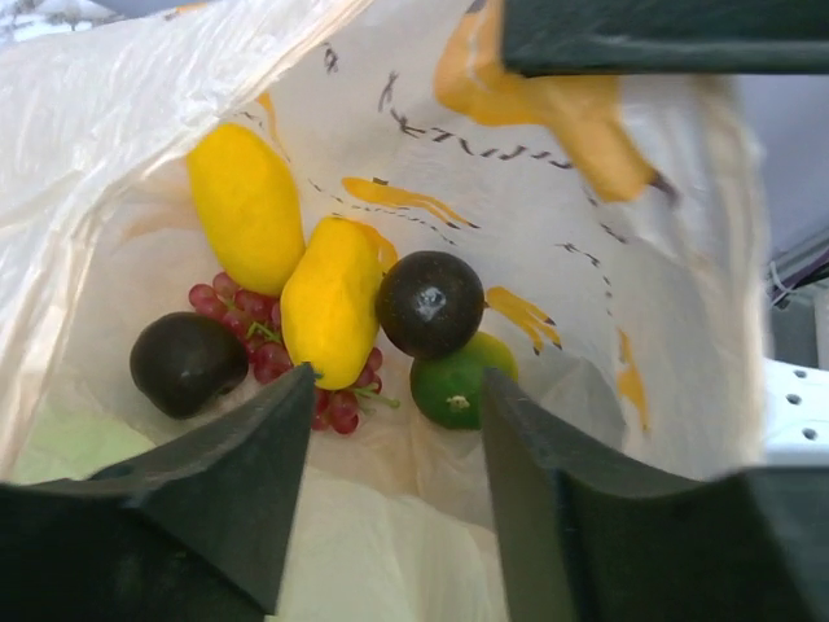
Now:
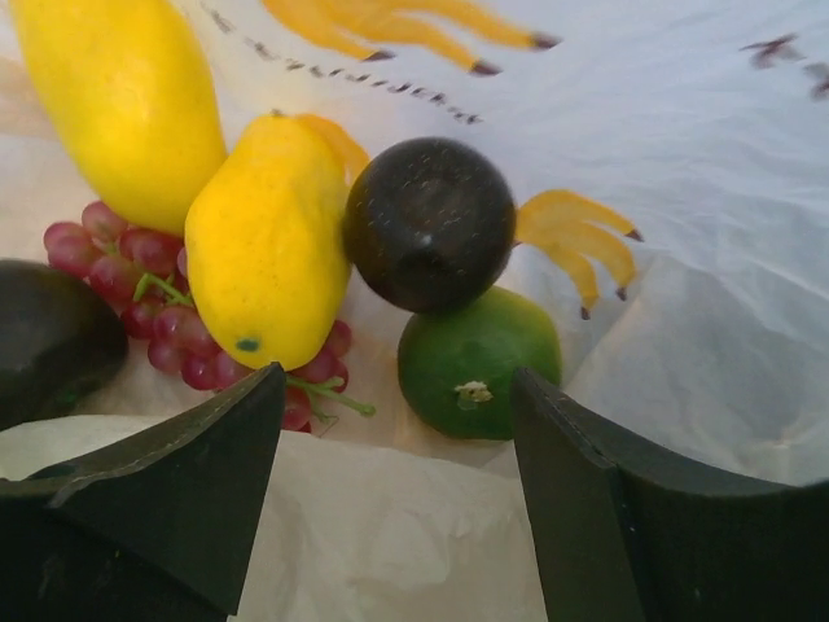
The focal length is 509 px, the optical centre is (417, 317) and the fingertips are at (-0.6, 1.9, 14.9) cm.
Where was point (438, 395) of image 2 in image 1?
[436, 404]
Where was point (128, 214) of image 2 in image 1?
[243, 282]
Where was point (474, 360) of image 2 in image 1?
[458, 383]
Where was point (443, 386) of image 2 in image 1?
[439, 399]
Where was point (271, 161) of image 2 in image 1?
[333, 260]
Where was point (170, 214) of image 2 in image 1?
[268, 284]
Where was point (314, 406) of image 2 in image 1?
[360, 403]
